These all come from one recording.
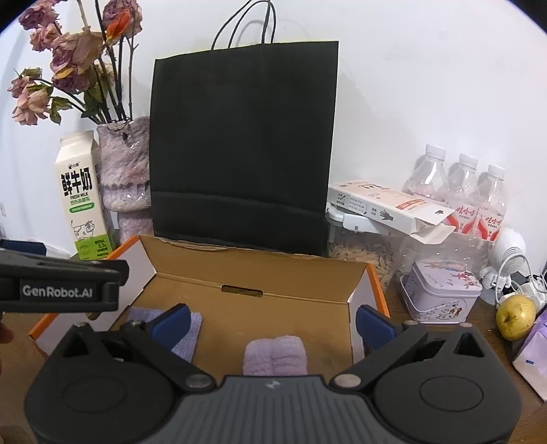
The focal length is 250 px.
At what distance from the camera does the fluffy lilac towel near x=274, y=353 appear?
201 millimeters
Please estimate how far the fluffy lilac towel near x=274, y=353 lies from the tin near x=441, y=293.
230 millimeters
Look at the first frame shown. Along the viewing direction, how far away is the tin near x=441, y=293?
274 millimeters
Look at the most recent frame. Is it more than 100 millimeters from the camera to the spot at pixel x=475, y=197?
yes
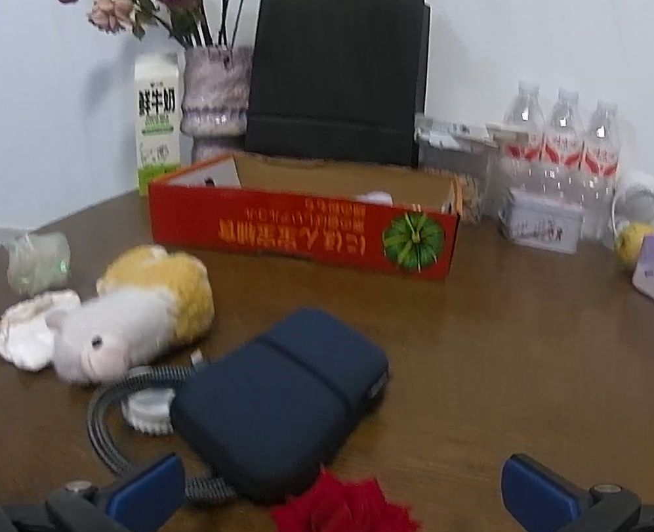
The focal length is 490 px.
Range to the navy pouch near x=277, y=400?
220 millimeters
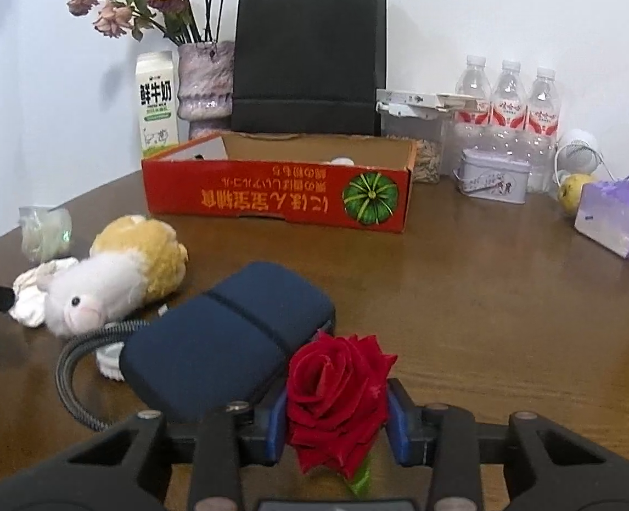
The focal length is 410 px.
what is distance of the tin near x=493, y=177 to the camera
564 millimeters
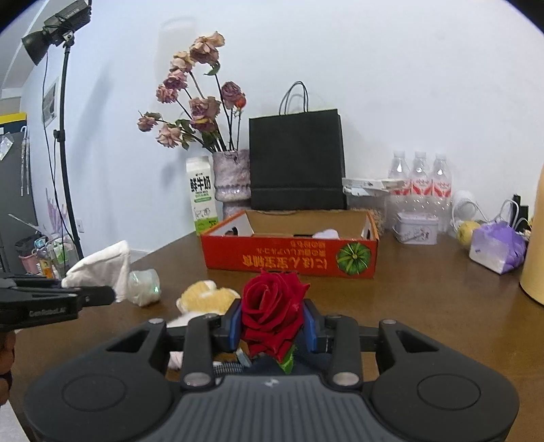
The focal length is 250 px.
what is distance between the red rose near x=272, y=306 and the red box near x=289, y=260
321 millimeters
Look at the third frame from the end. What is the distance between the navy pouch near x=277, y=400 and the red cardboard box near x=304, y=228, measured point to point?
280 millimeters
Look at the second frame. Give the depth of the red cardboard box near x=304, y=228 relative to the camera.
482 millimeters
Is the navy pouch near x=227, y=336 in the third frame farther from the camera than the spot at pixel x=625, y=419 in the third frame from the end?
no
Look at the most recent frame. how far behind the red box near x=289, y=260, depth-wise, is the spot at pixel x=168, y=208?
540 millimeters
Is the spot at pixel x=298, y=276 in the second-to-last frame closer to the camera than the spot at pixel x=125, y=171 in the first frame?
yes
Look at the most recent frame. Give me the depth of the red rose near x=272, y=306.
123 millimeters
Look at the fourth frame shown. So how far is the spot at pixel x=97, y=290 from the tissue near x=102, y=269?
22 millimeters
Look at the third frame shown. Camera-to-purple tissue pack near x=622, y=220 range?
395 millimeters
